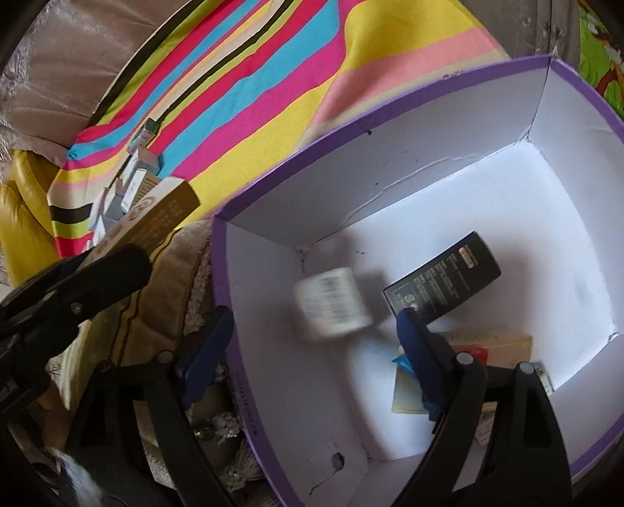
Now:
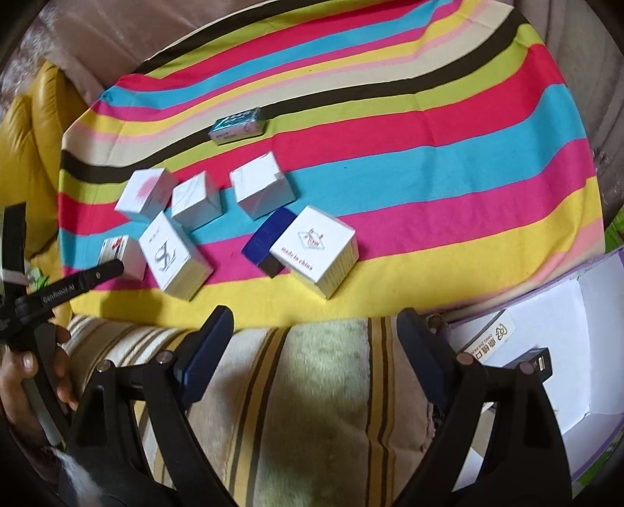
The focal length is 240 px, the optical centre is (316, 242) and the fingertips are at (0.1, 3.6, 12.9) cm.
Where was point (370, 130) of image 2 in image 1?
[213, 91]
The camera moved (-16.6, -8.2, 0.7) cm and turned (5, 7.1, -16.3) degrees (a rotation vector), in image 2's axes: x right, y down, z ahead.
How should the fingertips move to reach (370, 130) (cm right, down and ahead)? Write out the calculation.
Same point in image 1: (213, 91)
Lens distortion: too large to triangulate
Depth: about 23.4 cm
Right of the camera: about 5.9 cm
Down from the camera: about -12.0 cm
From the fingertips = (right, down, depth) - fingertips = (5.9, -12.0, 23.4) - (0.1, 3.6, 12.9) = (5.8, -15.6, 10.5) cm
Between the fingers? no
